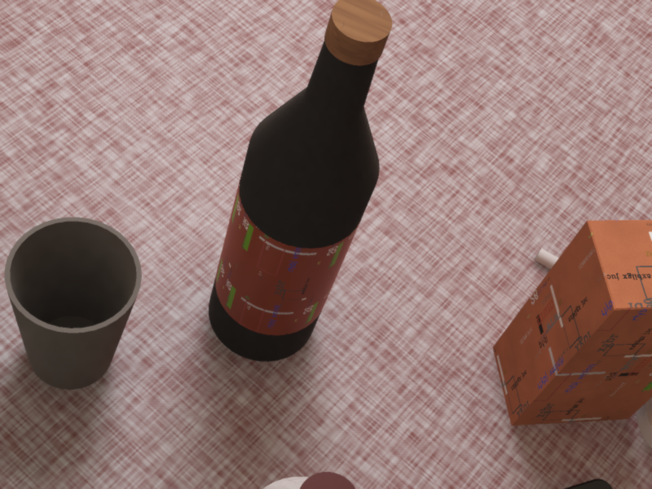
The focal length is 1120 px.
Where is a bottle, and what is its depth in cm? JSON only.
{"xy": [301, 196], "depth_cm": 60.6}
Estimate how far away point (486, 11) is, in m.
0.995
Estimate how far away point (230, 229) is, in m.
0.684
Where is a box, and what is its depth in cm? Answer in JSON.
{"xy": [584, 332], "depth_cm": 67.3}
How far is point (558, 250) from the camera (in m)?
0.870
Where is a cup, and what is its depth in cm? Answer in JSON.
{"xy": [72, 294], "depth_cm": 73.1}
